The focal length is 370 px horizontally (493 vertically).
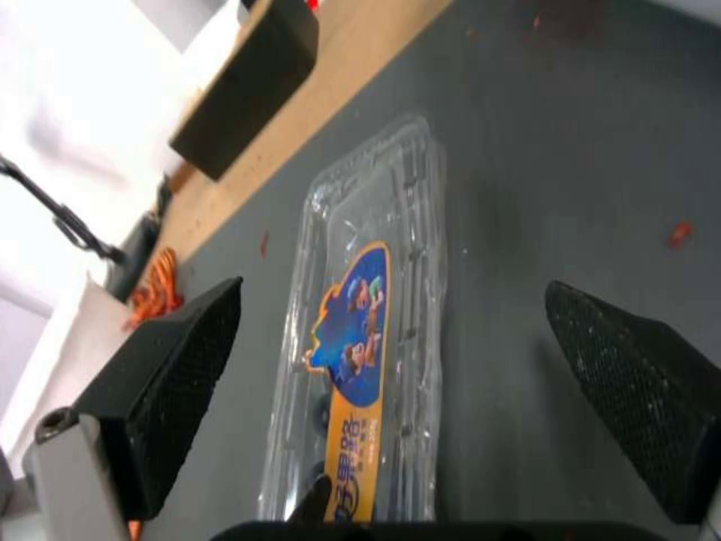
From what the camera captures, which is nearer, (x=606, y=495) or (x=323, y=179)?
(x=606, y=495)

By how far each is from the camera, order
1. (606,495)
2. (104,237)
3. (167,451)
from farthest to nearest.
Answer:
(104,237)
(606,495)
(167,451)

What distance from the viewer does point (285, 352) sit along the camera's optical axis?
283mm

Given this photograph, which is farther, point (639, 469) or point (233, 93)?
point (233, 93)

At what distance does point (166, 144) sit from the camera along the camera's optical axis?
0.699 metres

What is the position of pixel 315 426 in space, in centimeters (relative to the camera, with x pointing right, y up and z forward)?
(-2.9, -7.3, 23.3)

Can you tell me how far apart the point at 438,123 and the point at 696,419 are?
0.715 ft

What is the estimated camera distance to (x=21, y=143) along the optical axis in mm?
717

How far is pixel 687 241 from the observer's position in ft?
0.450

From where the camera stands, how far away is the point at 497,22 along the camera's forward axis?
0.257 metres

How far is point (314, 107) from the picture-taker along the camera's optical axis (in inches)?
16.57

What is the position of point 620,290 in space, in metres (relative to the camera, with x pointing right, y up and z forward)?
(0.105, -0.005, 0.146)

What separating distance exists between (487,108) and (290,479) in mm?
217

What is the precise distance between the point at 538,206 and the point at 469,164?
5.4cm

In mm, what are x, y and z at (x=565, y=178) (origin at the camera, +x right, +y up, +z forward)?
(102, 36, 180)

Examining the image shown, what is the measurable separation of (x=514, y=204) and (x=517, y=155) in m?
0.025

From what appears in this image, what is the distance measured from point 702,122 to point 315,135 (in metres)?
0.316

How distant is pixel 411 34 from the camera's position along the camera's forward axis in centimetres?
33.4

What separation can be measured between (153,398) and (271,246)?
0.297 metres

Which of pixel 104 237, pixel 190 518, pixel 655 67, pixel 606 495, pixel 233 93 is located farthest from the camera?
pixel 104 237

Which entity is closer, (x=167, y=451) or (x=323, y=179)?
(x=167, y=451)

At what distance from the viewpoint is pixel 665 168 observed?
151mm

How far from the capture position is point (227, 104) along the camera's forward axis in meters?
0.485
